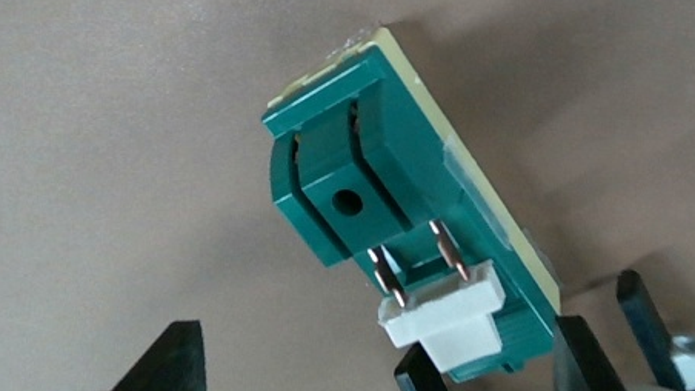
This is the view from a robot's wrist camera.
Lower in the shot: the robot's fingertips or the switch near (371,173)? the robot's fingertips
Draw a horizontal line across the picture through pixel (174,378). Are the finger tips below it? no
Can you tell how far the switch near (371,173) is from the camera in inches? 6.3
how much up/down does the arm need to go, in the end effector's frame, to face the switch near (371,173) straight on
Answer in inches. up by 1.7
